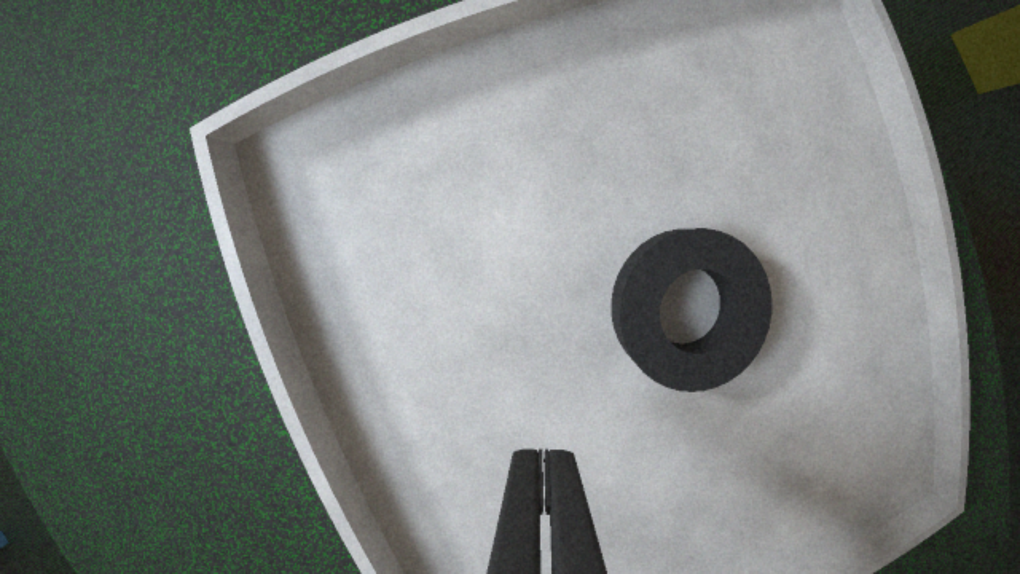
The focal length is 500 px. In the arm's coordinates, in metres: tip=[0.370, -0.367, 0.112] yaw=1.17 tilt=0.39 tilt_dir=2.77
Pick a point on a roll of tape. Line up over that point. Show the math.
Roll of tape: at (732, 321)
Going straight down, the gripper lands at: (537, 391)
Offset right in the picture ~ 0.075 m
Offset up in the picture ~ 0.034 m
Picture right, in the arm's axes = (cos(yaw), sin(yaw)) = (cos(1.17), sin(1.17)) = (0.390, 0.921)
Picture up, in the arm's axes = (-sin(yaw), cos(yaw)) = (-0.921, 0.390)
Move = offset right * picture right + offset up * picture up = 0.075 * (0.390, 0.921) + 0.034 * (-0.921, 0.390) = (-0.002, 0.082) m
Target = tip + move = (0.370, -0.367) + (-0.002, 0.082) = (0.368, -0.285) m
Distance to move = sqrt((-0.002)**2 + 0.082**2) = 0.082 m
Lined up before the move (within 0.02 m)? 0.082 >= 0.02, so no
